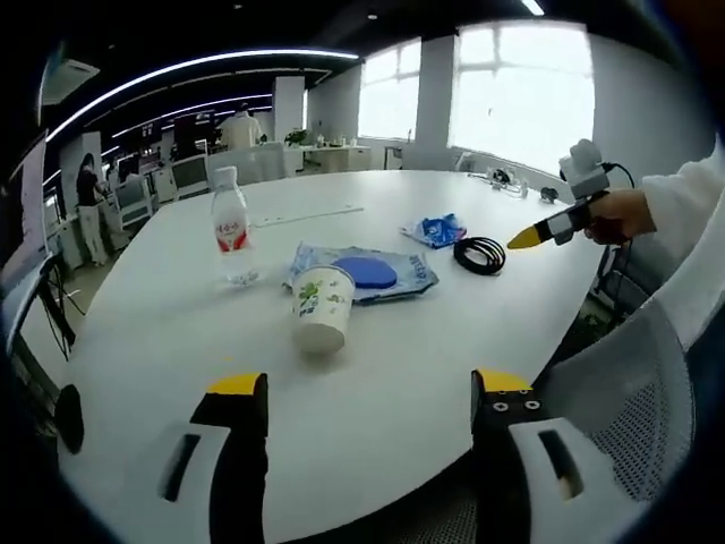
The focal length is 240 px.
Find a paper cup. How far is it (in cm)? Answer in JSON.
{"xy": [322, 308], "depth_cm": 22.2}
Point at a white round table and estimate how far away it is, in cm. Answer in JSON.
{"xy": [373, 374], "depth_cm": 22.2}
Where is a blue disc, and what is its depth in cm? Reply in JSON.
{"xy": [366, 273], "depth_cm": 35.5}
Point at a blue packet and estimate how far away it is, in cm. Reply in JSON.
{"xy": [436, 230], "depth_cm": 50.4}
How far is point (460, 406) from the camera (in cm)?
18.9
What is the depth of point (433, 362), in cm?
23.6
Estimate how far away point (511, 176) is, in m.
1.511
